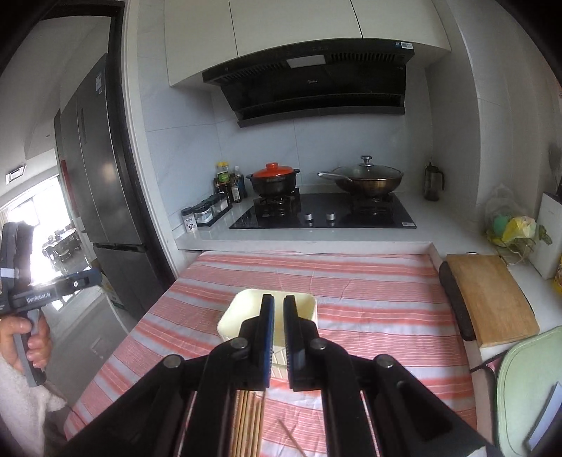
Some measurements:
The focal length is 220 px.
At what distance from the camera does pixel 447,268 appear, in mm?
Roughly 447 millimetres.
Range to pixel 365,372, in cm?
6.6 centimetres.
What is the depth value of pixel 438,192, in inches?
The camera is 33.7 inches from pixel 438,192.
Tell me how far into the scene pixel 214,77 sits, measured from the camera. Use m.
Around 0.694 metres.
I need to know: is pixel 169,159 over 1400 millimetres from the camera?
no
